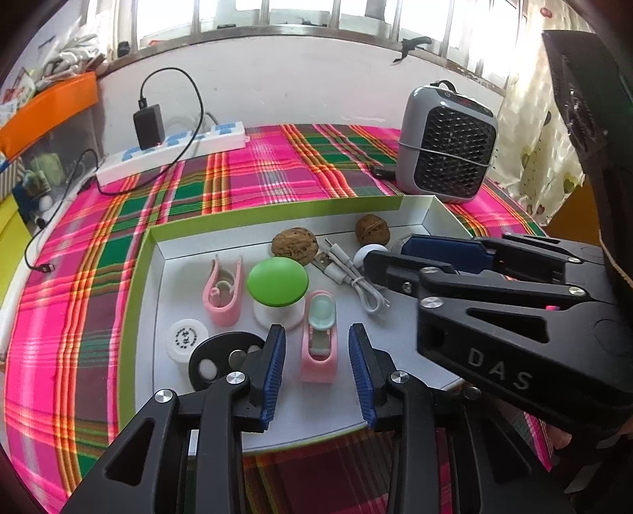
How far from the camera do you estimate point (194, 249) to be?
0.552 ft

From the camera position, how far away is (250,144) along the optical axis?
32.8cm

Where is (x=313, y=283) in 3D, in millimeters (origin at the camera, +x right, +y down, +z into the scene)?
(-2, 10, 166)

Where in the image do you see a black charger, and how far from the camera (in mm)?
(149,127), 251 mm

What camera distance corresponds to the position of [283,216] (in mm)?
172

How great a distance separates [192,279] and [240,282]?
4.3 cm

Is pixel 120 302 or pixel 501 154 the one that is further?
pixel 501 154

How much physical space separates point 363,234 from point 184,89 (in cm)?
46.9

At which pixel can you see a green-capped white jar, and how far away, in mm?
(278, 283), 127 mm

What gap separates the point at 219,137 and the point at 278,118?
0.643 ft

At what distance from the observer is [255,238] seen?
0.585ft

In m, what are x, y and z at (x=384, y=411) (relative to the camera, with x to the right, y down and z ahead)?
(0.022, 0.046, 0.066)

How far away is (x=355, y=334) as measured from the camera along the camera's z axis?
0.356ft

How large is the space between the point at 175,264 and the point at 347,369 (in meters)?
0.144

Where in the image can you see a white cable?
(356, 281)

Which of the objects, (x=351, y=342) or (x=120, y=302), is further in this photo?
(x=120, y=302)

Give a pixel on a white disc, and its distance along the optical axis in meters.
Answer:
(187, 339), 0.111 meters

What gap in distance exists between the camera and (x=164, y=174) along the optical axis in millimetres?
266

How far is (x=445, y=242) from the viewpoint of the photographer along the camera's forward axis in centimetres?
12.7

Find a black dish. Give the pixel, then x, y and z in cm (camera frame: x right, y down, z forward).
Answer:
(214, 358), at (-4.8, 4.2, 10.2)

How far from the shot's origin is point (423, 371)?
12.8cm

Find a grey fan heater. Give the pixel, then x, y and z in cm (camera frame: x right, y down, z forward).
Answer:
[447,158], at (13.9, -11.7, 21.2)

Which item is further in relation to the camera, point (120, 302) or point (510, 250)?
point (120, 302)
